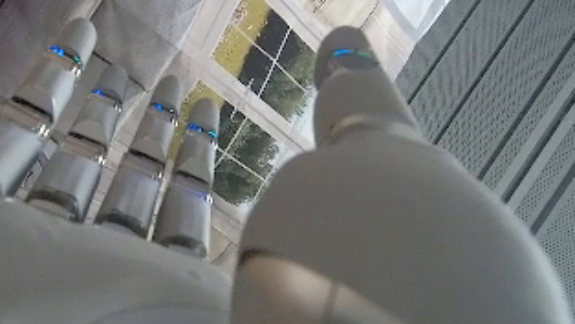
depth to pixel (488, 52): 175.5 centimeters
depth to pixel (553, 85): 158.9 centimeters
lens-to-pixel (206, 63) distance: 69.9 centimeters
